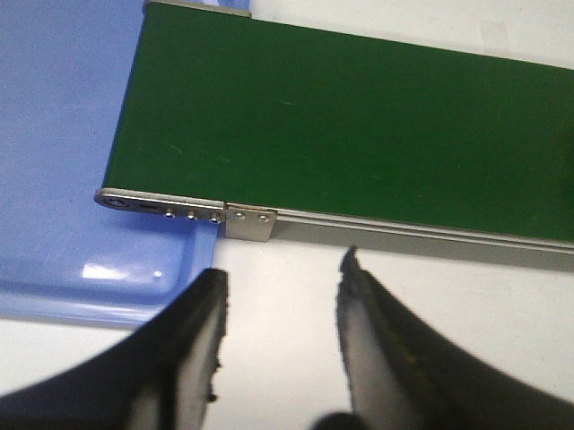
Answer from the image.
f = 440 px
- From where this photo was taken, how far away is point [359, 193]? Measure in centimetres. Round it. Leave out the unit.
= 30
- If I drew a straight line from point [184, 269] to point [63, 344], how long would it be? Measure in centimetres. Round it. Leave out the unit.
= 9
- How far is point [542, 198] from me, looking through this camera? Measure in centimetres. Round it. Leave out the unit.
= 32
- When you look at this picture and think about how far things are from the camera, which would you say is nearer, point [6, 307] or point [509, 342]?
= point [6, 307]
